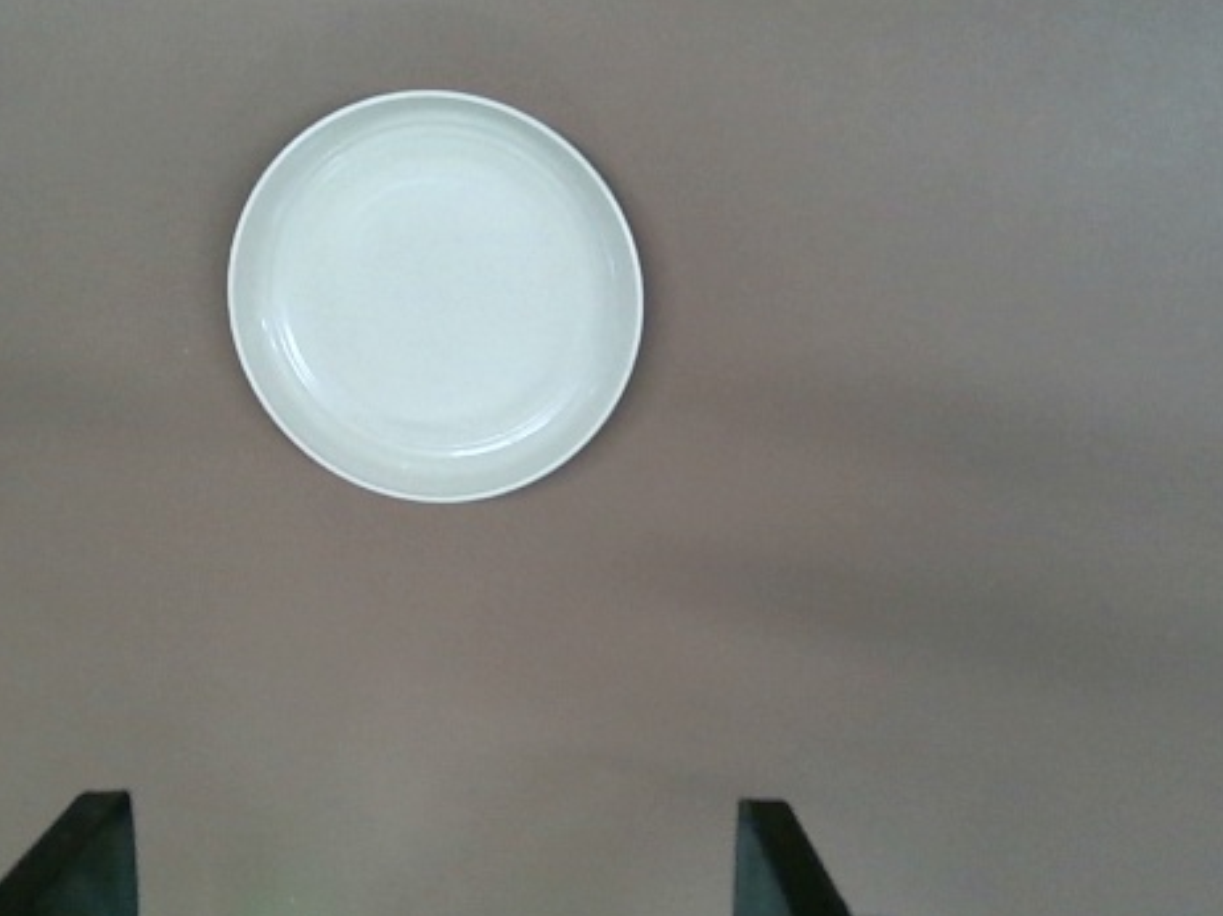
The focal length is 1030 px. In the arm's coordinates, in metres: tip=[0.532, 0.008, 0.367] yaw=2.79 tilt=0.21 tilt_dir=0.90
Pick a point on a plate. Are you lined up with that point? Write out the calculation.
Plate: at (432, 260)
Spot straight below the gripper: (532, 339)
Error right in the image ≈ -0.049 m
Error up in the image ≈ 0.040 m
Image right, in the arm's axes = (cos(yaw), sin(yaw)) = (cos(2.79), sin(2.79)) = (-0.939, 0.344)
Image up, in the arm's axes = (-sin(yaw), cos(yaw)) = (-0.344, -0.939)
Move = error right · image right + error up · image up = -0.049 · (-0.939, 0.344) + 0.040 · (-0.344, -0.939) = (0.032, -0.054) m
Goal = tip + move = (0.532, 0.008) + (0.032, -0.054) = (0.564, -0.046) m
Distance to move = √(0.032² + (-0.054)²) = 0.063 m
Lined up (within 0.02 m)? 0.063 ≥ 0.02, so no
